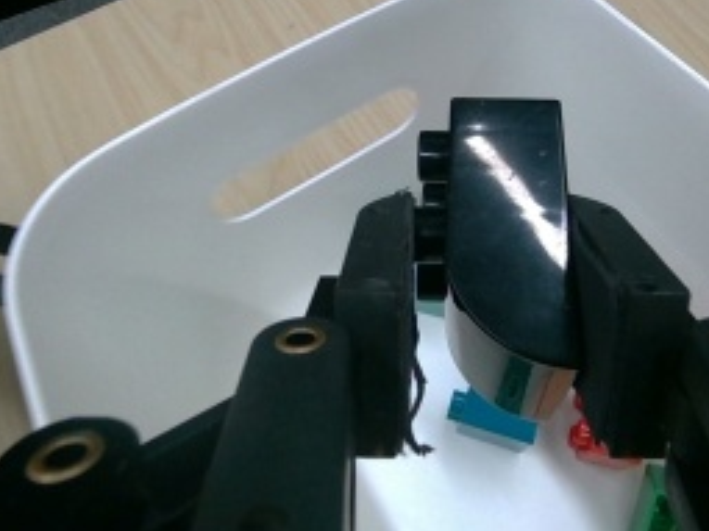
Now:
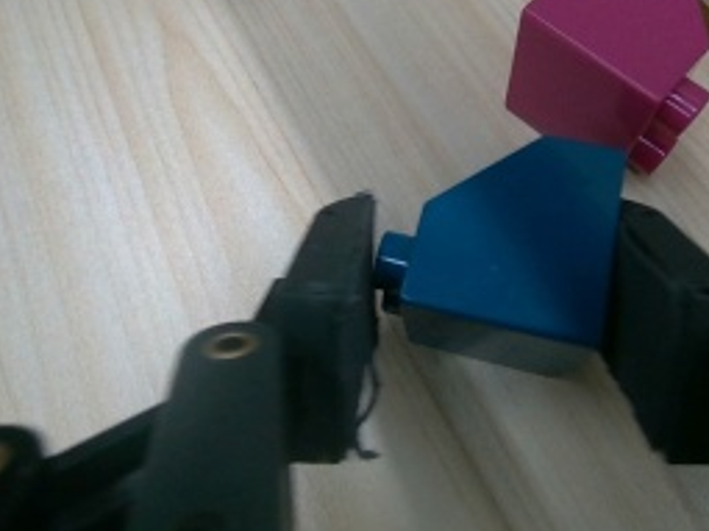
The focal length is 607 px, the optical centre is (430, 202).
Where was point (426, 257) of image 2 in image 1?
moved
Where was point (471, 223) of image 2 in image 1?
moved
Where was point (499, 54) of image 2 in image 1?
out of view
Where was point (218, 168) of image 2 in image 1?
out of view
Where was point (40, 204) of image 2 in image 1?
out of view
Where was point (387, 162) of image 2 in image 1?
out of view
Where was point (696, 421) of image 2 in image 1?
on the gripper
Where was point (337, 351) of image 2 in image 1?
on the gripper
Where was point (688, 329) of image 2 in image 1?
on the gripper
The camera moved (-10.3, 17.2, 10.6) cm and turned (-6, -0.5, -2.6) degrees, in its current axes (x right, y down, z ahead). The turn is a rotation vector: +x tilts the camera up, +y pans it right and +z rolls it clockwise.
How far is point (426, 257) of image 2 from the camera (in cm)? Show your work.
Same point in image 1: it moved, so can't triangulate
Estimated depth ≈ 7.4 cm
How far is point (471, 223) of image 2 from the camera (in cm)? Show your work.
Same point in image 1: it moved, so can't triangulate
Estimated depth ≈ 7.6 cm
